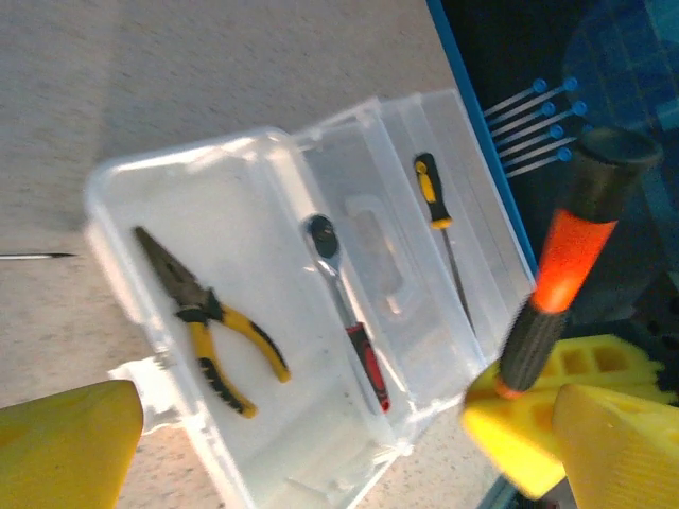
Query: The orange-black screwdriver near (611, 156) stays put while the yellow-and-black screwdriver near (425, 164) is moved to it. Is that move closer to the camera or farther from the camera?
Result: closer
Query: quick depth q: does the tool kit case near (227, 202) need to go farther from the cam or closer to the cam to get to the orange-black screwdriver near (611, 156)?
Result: closer
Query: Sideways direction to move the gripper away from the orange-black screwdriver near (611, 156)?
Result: left
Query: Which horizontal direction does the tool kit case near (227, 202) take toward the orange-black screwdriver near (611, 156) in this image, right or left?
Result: right
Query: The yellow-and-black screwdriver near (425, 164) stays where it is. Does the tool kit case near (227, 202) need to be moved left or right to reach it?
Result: right
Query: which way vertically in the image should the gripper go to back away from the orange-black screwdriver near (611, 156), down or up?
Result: down
